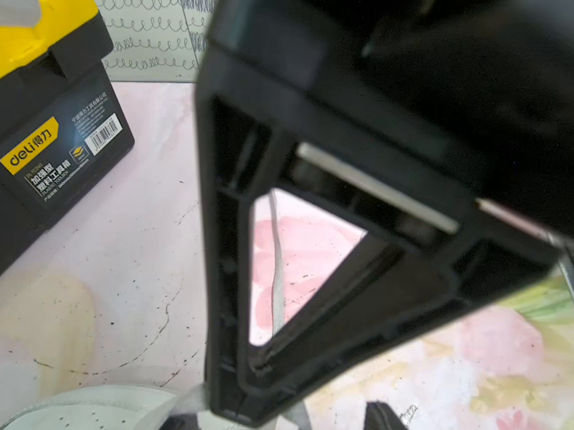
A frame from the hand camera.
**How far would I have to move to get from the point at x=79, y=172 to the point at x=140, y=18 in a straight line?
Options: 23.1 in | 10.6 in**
10.6 in

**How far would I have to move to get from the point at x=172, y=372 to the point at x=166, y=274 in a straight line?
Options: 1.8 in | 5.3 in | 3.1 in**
3.1 in

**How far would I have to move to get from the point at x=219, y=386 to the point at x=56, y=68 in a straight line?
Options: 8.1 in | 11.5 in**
11.5 in

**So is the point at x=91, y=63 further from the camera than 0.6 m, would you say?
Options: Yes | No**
No

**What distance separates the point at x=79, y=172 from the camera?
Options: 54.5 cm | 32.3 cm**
32.3 cm

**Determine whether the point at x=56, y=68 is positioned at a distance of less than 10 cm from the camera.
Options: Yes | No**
No

